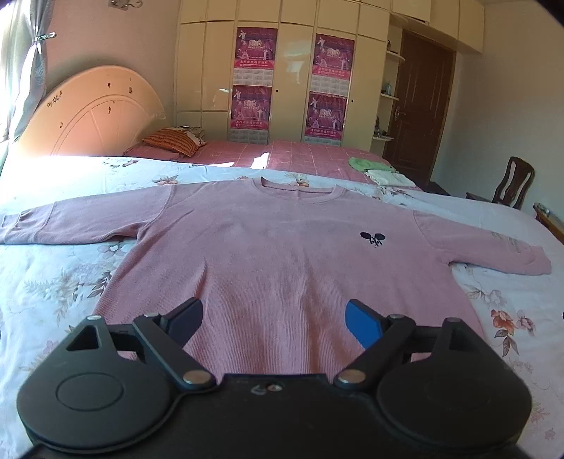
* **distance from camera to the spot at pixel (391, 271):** 0.35 metres
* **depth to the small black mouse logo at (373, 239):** 0.42 metres
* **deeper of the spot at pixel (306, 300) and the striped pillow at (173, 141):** The striped pillow at (173, 141)
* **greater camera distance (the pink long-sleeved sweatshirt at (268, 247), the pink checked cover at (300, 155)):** The pink checked cover
